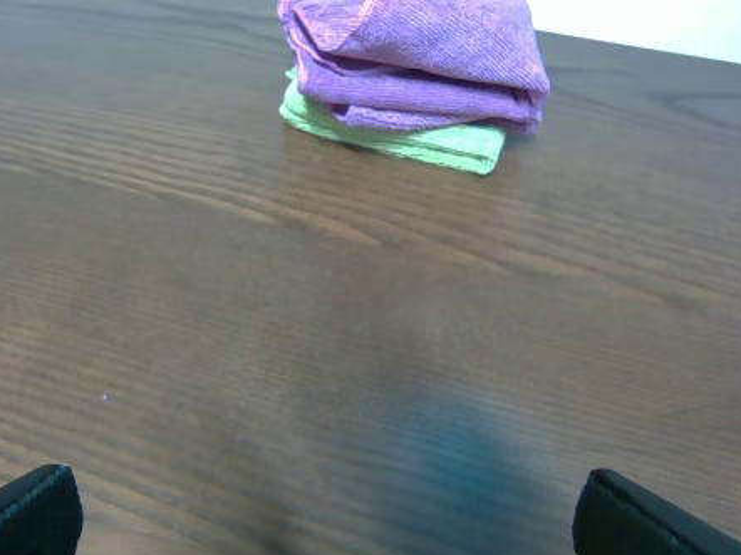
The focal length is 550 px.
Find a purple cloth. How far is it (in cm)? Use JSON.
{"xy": [413, 64], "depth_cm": 30.7}
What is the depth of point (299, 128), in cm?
38.3
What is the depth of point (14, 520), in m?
0.076
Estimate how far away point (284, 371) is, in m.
0.254
